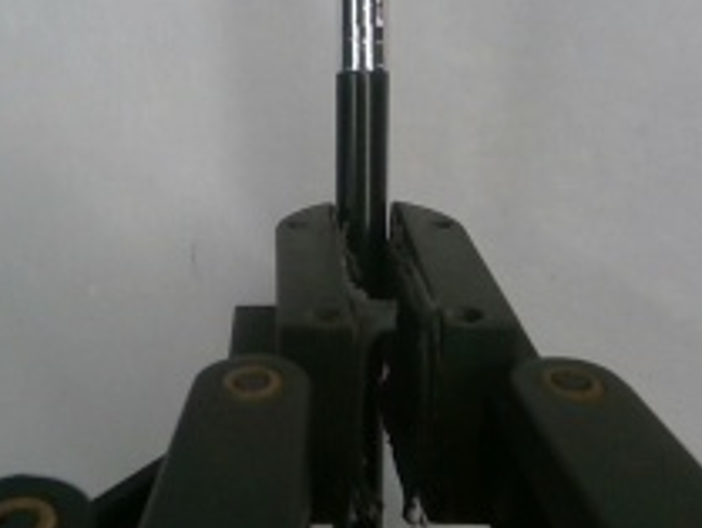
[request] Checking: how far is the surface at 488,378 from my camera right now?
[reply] 8.0 centimetres
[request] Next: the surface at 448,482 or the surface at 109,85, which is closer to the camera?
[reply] the surface at 448,482
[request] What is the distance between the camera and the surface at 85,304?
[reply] 14.2 centimetres
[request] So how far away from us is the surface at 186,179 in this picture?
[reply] 14.6 centimetres
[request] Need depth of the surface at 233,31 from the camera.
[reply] 15.2 centimetres
